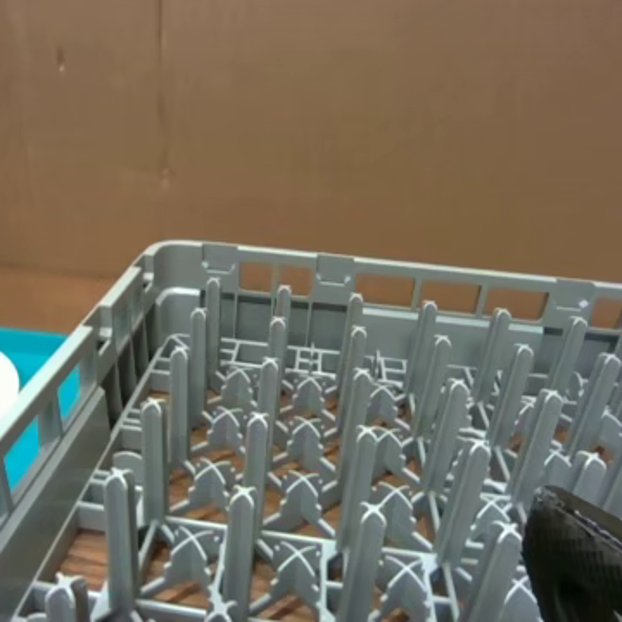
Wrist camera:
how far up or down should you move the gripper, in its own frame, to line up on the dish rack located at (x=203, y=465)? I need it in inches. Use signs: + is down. 5.9
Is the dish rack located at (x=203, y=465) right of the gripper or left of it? left
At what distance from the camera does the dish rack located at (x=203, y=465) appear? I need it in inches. 13.0
